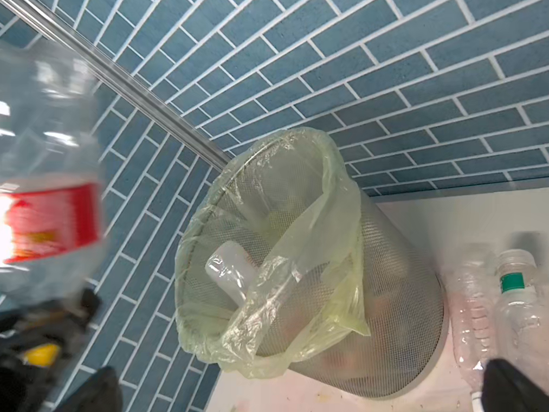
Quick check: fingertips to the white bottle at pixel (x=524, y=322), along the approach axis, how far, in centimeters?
24.5
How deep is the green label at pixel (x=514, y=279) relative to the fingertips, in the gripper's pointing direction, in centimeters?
26.4
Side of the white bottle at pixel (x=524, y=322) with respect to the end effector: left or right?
right
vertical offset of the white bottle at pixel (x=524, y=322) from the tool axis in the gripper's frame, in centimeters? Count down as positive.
25.3
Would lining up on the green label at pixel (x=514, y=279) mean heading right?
yes
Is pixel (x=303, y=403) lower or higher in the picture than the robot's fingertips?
lower
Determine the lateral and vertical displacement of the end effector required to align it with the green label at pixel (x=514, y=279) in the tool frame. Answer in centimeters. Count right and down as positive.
[25.5, 20.8]
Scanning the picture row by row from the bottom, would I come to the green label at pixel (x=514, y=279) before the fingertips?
no
